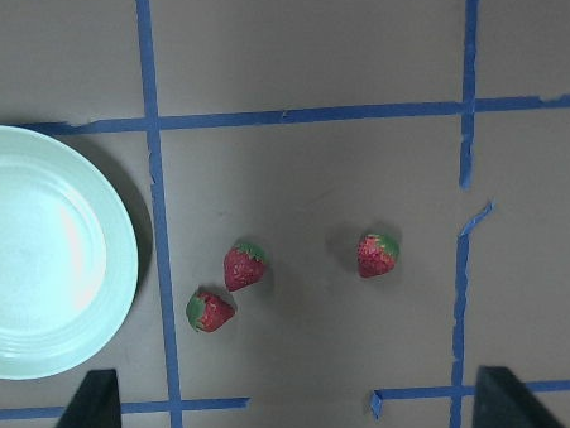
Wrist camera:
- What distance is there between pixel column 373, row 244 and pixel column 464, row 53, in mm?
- ~155 mm
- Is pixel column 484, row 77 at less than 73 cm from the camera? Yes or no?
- Yes
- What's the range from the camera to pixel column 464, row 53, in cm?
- ~44.7 cm
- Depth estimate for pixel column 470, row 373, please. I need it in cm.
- ~50.0 cm
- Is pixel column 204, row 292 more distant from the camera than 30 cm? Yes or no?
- Yes
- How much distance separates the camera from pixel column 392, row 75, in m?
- ~0.447 m
